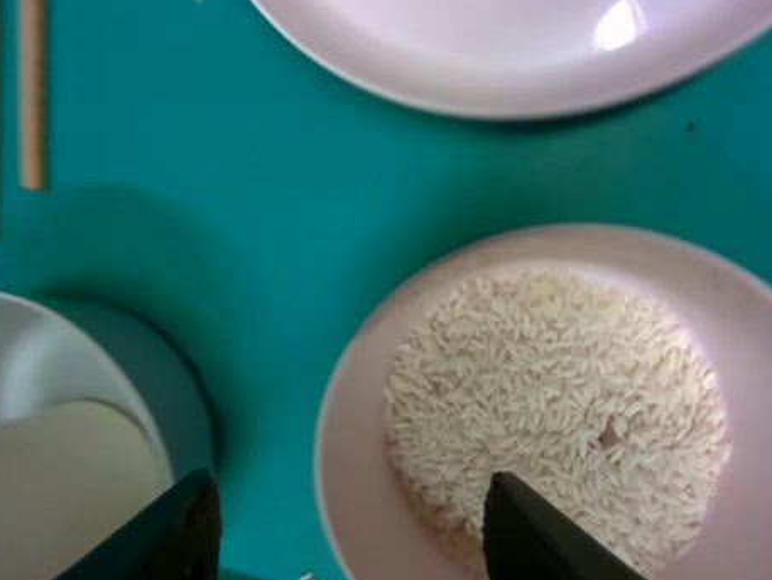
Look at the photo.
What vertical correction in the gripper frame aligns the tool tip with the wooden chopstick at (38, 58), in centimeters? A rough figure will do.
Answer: up by 7 cm
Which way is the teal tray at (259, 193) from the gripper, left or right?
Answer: left
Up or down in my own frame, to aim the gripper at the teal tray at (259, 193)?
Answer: up
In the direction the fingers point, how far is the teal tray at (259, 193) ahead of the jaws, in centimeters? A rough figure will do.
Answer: roughly 11 cm
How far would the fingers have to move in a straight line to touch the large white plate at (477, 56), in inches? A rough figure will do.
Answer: roughly 5 in
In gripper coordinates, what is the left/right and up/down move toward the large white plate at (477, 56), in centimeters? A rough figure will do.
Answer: right by 4 cm and up by 7 cm
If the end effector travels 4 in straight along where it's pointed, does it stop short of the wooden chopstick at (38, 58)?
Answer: yep
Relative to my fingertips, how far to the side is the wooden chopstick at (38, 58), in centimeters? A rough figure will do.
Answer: left by 11 cm
